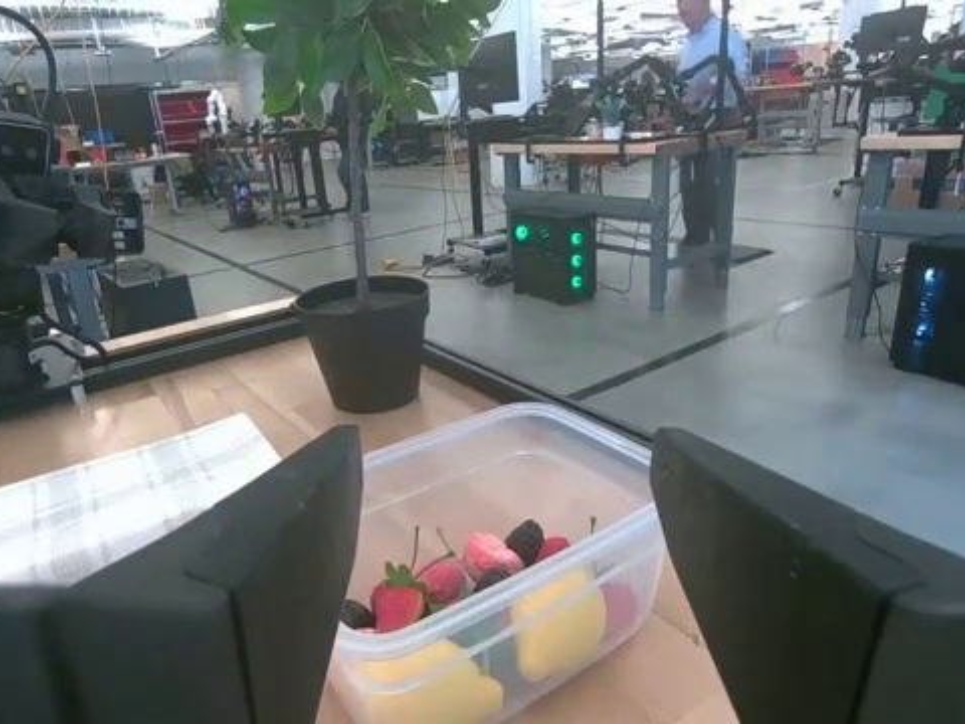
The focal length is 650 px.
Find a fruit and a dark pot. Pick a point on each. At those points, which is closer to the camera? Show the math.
Fruit: pixel (523, 539), depth ≈ 36.7 cm
Dark pot: pixel (366, 340), depth ≈ 55.0 cm
Compare the depths: 36.7 < 55.0
Closer to the camera: fruit
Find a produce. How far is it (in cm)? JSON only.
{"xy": [457, 696], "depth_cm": 25.3}
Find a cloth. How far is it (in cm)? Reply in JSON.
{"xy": [41, 531], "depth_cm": 41.2}
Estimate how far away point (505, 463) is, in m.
0.376
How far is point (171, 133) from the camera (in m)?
5.070
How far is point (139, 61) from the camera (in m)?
4.786
